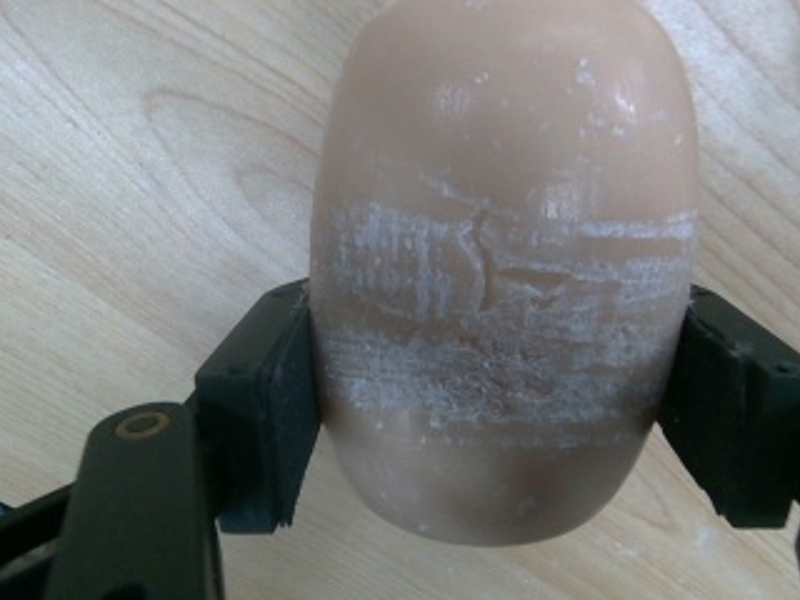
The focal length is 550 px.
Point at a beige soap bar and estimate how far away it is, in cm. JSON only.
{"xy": [501, 251], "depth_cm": 6.6}
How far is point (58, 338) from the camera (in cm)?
13.0
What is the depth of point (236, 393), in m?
0.066
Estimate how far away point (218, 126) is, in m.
0.107
